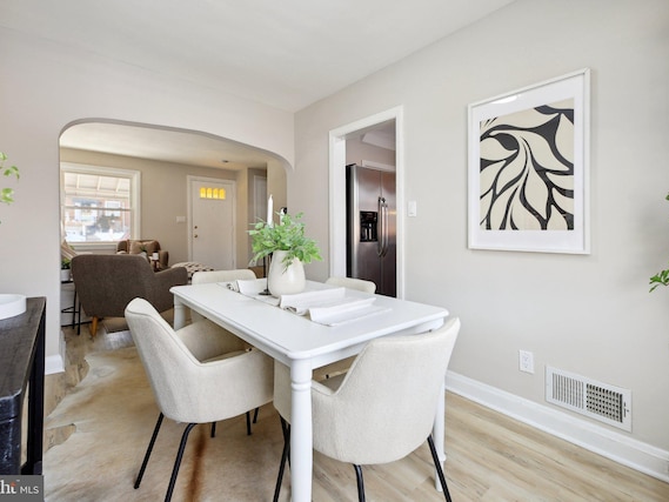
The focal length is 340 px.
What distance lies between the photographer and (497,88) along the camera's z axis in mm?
2027

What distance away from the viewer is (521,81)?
1.92 m

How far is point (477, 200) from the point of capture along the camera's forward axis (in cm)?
213

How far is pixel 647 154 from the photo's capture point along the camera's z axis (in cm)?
152

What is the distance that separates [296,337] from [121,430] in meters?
1.46

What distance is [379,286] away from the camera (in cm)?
380

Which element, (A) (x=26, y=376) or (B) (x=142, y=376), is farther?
(B) (x=142, y=376)

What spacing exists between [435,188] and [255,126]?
210 centimetres

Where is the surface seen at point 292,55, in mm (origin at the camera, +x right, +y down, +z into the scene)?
(-327, -1517, 2618)

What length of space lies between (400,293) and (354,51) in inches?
73.9

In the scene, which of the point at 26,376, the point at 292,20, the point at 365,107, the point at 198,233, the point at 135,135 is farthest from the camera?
the point at 198,233

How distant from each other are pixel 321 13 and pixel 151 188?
5.50 metres

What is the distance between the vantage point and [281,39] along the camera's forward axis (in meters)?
2.39

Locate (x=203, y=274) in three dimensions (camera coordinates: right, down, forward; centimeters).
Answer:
(-88, 16, 228)

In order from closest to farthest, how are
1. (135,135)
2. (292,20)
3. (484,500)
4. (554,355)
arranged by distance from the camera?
1. (484,500)
2. (554,355)
3. (292,20)
4. (135,135)

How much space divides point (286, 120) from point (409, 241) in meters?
2.13

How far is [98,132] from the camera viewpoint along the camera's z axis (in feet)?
15.5

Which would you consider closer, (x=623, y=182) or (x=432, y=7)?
(x=623, y=182)

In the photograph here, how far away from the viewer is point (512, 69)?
1.97 metres

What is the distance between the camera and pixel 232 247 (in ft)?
24.4

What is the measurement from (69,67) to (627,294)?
3.89m

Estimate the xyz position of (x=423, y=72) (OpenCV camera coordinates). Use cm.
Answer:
(66, -131, 246)

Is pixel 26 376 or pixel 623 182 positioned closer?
pixel 26 376
